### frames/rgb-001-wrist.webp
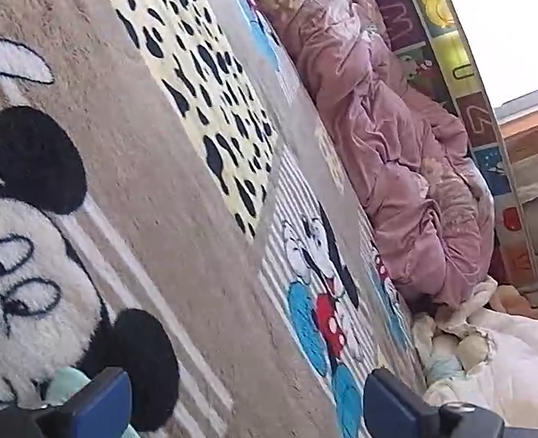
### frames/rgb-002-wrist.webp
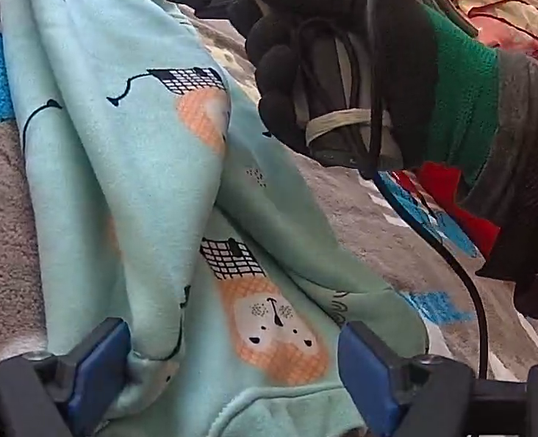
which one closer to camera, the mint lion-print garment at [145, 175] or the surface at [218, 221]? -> The mint lion-print garment at [145, 175].
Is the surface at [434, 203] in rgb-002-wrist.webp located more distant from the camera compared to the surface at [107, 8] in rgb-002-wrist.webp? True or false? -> True.
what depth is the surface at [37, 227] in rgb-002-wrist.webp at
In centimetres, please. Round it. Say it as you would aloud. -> Seventeen centimetres.
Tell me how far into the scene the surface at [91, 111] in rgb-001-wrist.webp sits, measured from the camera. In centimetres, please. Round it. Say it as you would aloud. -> Thirty centimetres.
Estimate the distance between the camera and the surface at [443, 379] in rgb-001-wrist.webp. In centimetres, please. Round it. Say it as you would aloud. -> One hundred four centimetres.
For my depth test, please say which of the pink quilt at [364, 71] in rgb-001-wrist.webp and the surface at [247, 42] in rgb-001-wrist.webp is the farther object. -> The pink quilt at [364, 71] in rgb-001-wrist.webp.
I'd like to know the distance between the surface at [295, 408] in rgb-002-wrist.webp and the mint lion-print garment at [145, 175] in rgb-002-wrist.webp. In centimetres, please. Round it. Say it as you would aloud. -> Ten centimetres.
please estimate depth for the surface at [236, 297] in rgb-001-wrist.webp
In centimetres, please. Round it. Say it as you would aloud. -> Thirty-nine centimetres.
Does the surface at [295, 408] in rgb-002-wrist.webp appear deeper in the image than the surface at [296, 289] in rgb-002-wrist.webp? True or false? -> False.
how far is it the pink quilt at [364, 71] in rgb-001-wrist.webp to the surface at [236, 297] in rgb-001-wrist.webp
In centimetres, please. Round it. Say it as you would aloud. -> Eighty-seven centimetres.
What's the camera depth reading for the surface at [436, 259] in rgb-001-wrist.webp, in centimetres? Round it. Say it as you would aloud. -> One hundred twenty-two centimetres.
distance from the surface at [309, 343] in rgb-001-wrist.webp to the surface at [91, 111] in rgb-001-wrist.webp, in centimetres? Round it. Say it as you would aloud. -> Thirty-one centimetres.
